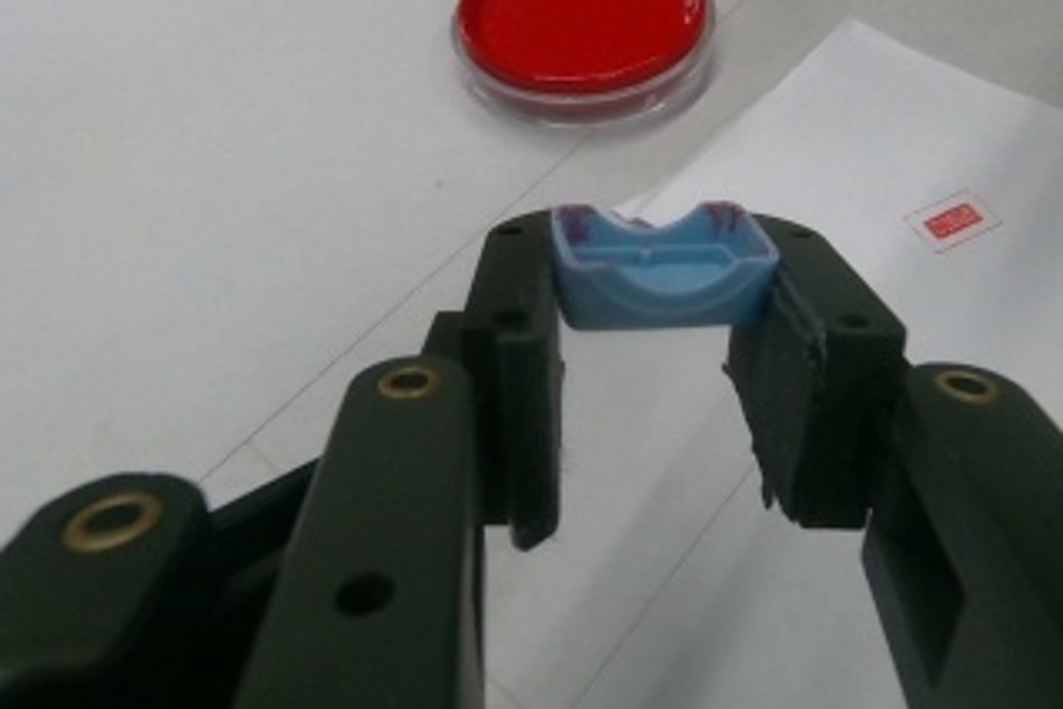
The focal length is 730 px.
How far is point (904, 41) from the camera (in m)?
0.224
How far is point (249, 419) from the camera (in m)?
0.166
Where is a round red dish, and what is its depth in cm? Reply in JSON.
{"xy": [579, 15], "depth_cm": 22.0}
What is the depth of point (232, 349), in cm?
17.7
